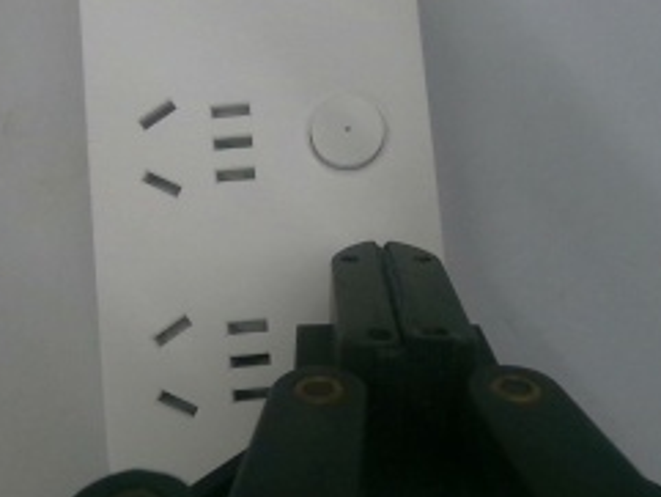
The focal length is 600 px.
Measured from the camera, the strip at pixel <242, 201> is 11.4 centimetres away.
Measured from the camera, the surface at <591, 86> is 15.0 centimetres away.
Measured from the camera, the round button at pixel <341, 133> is 11.4 centimetres away.
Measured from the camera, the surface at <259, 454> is 6.1 centimetres away.
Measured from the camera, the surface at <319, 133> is 11.3 centimetres away.
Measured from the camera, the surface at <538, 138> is 14.9 centimetres away.
